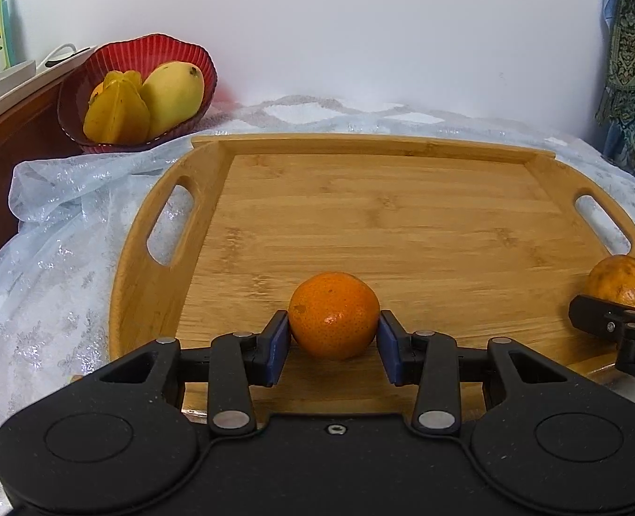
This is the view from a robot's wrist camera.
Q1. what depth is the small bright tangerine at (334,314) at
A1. 135 millimetres

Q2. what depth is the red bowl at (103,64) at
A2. 374 millimetres

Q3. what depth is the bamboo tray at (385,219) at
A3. 249 millimetres

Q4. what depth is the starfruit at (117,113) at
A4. 301 millimetres

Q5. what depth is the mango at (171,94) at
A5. 332 millimetres

